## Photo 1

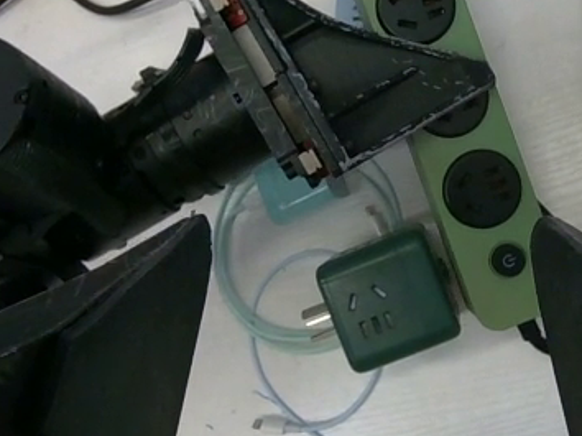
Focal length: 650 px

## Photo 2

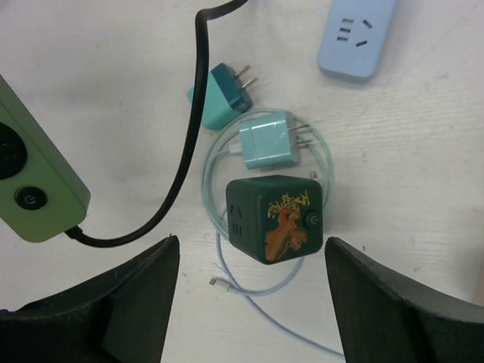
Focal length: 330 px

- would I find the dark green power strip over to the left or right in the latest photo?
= left
